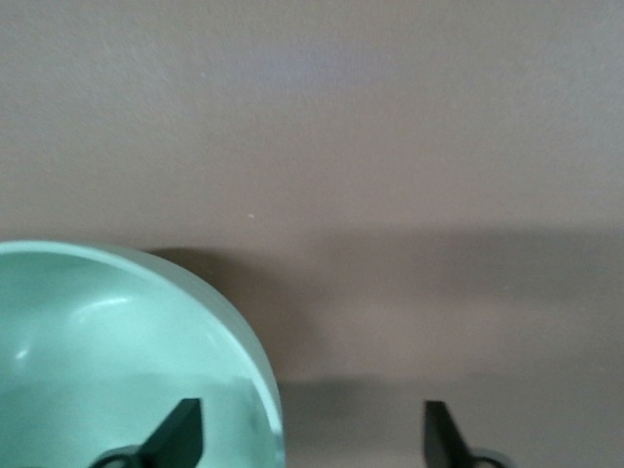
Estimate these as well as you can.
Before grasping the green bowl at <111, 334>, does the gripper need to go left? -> yes
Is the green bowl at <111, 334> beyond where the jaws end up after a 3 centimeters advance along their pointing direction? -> no
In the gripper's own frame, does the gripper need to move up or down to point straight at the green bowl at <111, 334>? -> up
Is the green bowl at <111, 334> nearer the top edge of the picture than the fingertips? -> yes
